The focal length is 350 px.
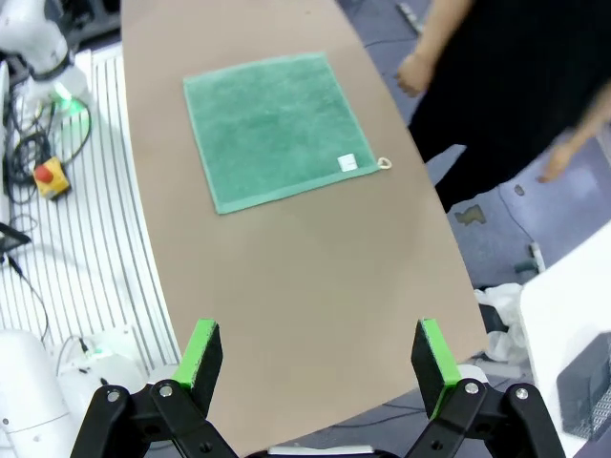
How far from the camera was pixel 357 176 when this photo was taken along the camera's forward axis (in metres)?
0.701

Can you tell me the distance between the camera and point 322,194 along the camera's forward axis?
67.6 cm

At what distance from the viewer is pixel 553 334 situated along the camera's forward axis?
2.346 ft

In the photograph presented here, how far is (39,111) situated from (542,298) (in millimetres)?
1397

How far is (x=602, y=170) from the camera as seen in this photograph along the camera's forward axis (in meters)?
2.209

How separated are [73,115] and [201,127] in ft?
1.452

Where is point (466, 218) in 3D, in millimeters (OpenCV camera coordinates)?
(877, -97, 1767)

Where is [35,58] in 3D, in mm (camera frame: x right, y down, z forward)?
(-647, -425, 559)

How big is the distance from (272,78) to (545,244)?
1997mm

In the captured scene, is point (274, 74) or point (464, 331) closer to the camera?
point (464, 331)

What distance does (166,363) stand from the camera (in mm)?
676

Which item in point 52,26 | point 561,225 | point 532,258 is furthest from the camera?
point 561,225

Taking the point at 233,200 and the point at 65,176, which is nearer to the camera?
the point at 233,200

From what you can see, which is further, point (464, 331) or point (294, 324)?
point (464, 331)

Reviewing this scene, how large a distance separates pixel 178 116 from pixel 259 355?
50.3cm

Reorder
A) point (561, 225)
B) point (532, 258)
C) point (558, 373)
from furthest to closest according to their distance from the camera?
1. point (561, 225)
2. point (532, 258)
3. point (558, 373)

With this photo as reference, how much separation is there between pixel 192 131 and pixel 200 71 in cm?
16.5

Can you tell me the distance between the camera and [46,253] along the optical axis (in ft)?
2.205

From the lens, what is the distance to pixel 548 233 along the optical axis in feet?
6.144

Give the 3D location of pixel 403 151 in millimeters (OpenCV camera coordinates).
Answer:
(216, -191, 739)

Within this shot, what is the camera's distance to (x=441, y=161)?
181.8cm

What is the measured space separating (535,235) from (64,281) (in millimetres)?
2321

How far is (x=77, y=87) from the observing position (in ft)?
2.435
